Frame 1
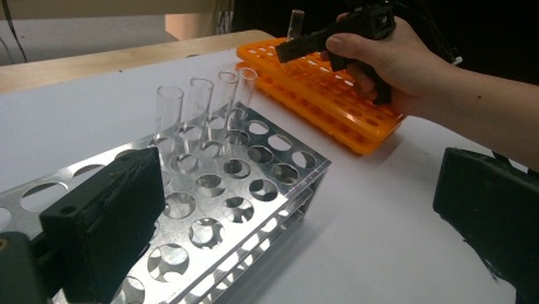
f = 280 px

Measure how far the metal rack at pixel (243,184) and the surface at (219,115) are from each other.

7.1 cm

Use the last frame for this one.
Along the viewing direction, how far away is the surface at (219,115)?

22.0 cm

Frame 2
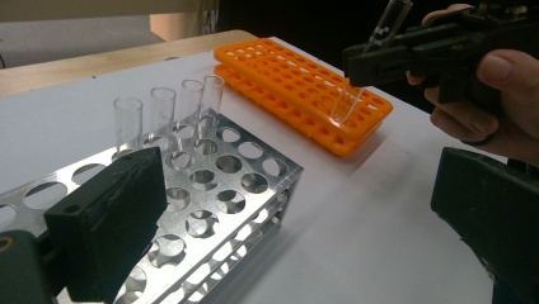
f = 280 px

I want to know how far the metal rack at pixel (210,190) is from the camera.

17.4 cm

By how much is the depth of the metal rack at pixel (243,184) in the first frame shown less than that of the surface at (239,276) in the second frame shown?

3.6 cm

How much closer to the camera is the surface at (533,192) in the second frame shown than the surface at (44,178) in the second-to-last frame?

8.5 cm

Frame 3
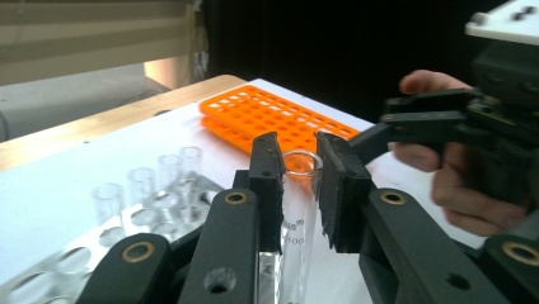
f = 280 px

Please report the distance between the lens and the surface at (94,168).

34.4 cm

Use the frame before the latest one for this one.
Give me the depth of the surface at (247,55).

41.0 cm

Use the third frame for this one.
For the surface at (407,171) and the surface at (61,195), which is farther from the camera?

the surface at (407,171)

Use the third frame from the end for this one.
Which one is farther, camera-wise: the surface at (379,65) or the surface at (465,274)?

the surface at (379,65)

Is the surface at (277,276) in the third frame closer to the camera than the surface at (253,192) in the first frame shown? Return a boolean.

true

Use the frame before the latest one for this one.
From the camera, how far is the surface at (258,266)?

22.0 cm

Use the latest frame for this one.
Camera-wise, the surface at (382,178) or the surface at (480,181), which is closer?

the surface at (480,181)

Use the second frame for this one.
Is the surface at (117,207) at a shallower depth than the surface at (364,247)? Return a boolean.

true

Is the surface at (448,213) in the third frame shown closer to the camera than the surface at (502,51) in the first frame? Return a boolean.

true

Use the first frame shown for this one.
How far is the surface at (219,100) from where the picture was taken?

20.2 cm

